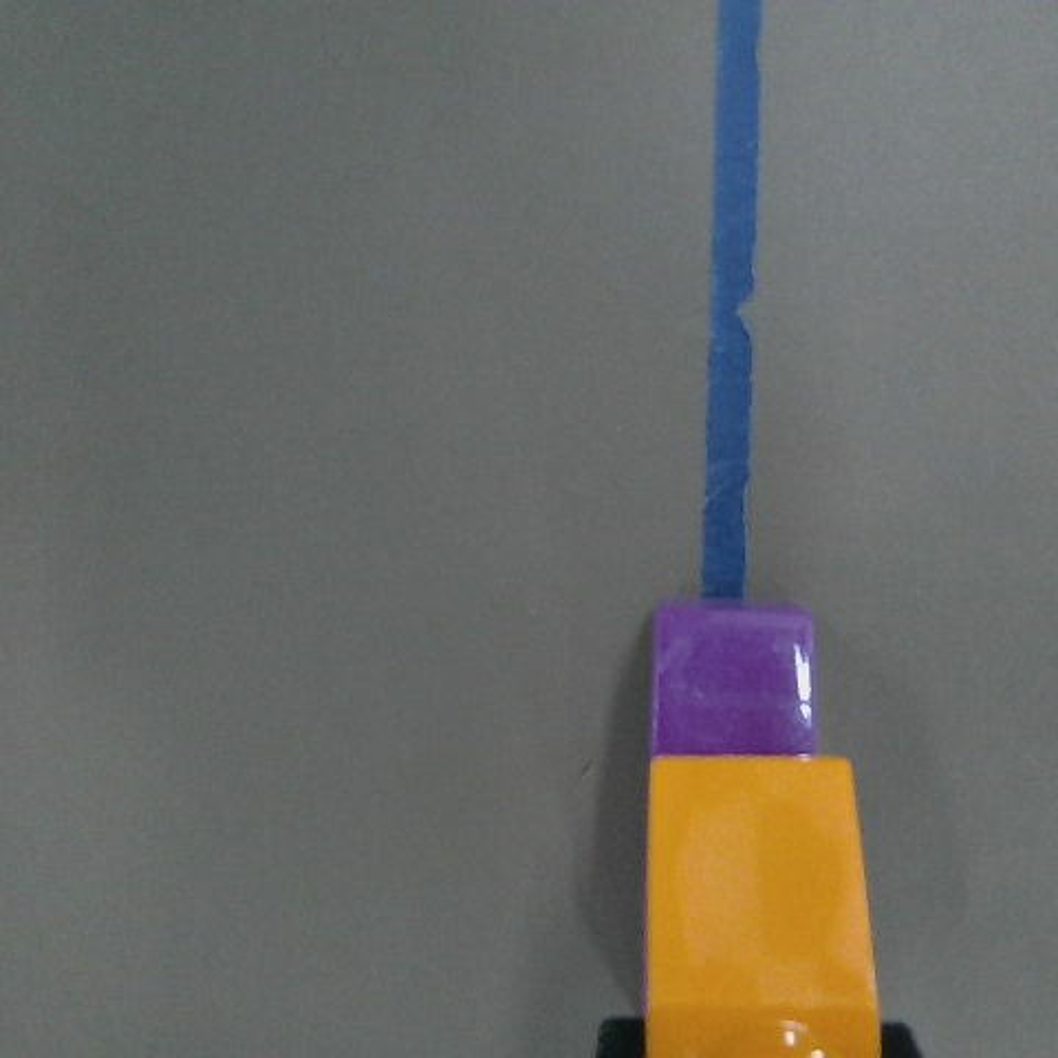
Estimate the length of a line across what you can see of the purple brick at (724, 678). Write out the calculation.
Real size ~ 3.1 cm
Edges: (653, 678), (814, 678)
Size in pixels = 814 - 653 = 161 px
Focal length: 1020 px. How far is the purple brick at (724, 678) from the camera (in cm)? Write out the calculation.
Distance = focal length * real size / size in pixels = 1020 * 3.1 / 161 = 19.6 cm
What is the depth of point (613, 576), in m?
0.223
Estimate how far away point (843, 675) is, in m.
0.224
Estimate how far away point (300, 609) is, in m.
0.223
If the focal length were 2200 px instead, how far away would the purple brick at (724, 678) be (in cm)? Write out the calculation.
Distance = focal length * real size / size in pixels = 2200 * 3.1 / 161 = 42.4 cm
